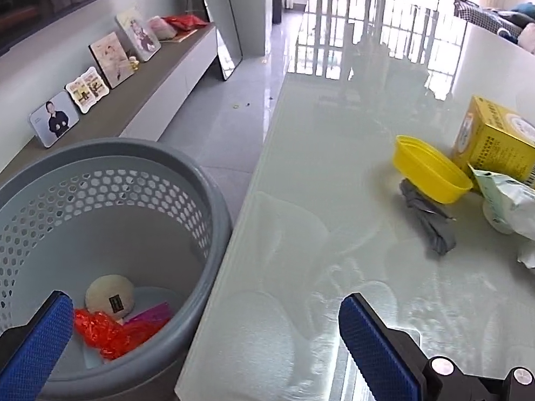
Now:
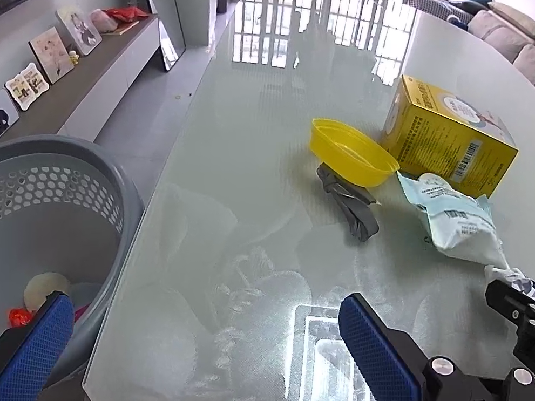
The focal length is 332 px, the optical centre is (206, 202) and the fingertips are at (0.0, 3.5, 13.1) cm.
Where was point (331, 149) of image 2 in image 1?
[415, 166]
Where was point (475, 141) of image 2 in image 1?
out of view
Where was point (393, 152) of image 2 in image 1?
[466, 170]
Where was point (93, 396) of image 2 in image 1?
[185, 399]
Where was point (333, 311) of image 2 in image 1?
[415, 321]
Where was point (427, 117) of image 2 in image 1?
[498, 137]
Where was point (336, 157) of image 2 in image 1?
[420, 174]
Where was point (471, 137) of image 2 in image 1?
out of view
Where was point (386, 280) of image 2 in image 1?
[461, 292]
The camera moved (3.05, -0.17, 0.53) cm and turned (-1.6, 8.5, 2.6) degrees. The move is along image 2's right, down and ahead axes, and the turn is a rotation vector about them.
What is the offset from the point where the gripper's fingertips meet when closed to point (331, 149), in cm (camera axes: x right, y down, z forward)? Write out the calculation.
Same point in image 1: (415, 166)
Lens distortion: too large to triangulate
Estimated depth ~ 21.5 cm
Right of the camera ~ 8.6 cm
Down from the camera ~ -3.6 cm
Offset = (right, down, depth) - fingertips = (8.6, -3.6, 21.5) - (0.0, 3.5, 13.1) = (8.6, -7.1, 8.4) cm
Is that point where the fingertips would close? no
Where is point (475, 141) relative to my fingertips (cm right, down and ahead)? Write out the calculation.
Same point in image 1: out of view, so can't triangulate
Estimated depth ~ 19.9 cm
Right of the camera ~ 21.8 cm
Down from the camera ~ -4.9 cm
Offset = (right, down, depth) - fingertips = (21.8, -4.9, 19.9) - (0.0, 3.5, 13.1) = (21.8, -8.4, 6.8) cm
Is that point where the fingertips would close? no
